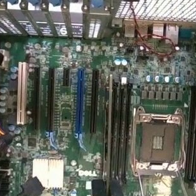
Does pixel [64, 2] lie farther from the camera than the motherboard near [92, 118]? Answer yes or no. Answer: No.
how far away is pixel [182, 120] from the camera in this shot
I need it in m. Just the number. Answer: 0.372
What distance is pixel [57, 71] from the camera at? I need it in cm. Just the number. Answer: 36.1
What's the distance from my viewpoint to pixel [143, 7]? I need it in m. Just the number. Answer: 0.264
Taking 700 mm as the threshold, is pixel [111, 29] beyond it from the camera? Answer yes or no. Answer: No.
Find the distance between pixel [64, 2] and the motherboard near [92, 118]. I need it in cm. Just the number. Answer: 16.6
